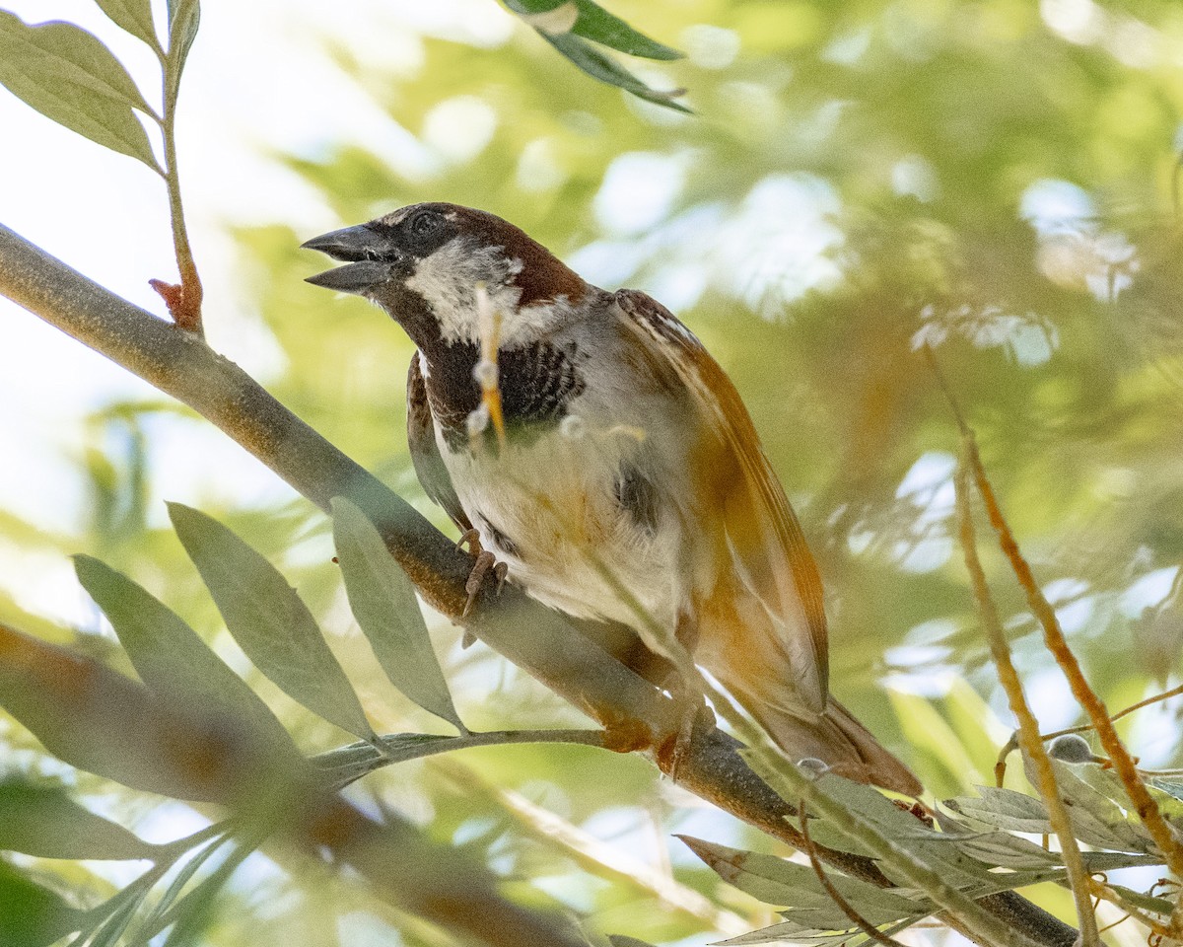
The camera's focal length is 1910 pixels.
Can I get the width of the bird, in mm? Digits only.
52
